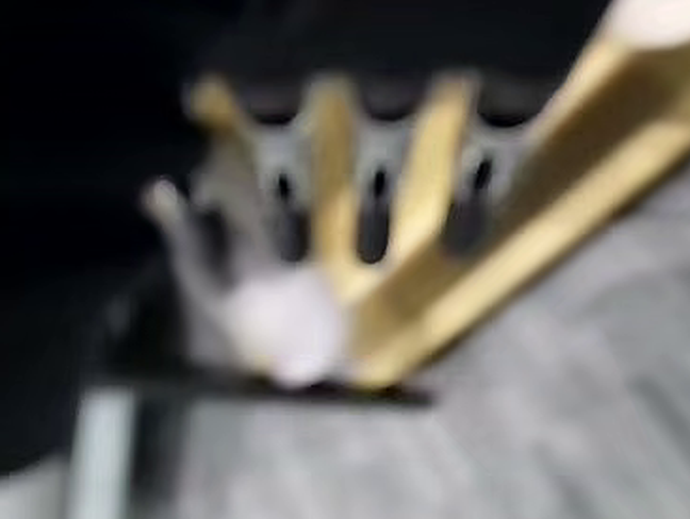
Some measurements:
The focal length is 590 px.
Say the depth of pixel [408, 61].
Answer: 9.4 centimeters.
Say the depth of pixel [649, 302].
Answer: 61.9 centimeters.
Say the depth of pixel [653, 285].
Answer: 62.3 centimeters.
